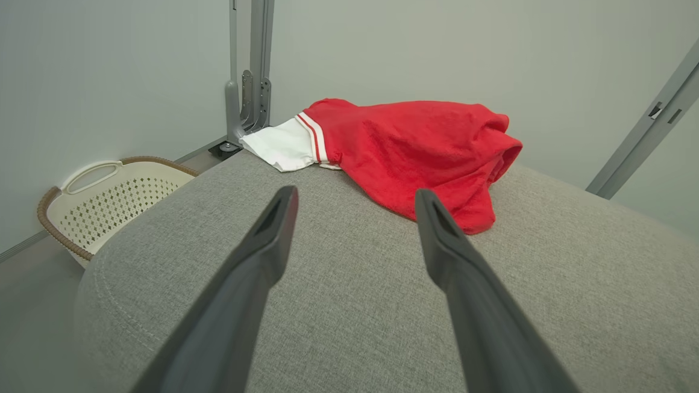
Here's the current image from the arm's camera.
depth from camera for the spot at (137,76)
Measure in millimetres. 500 millimetres
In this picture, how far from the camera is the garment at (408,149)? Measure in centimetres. 31.0 centimetres
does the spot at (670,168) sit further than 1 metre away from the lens No
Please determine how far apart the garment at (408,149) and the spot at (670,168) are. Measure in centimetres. 71.5 centimetres
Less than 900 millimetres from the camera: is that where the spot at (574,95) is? Yes
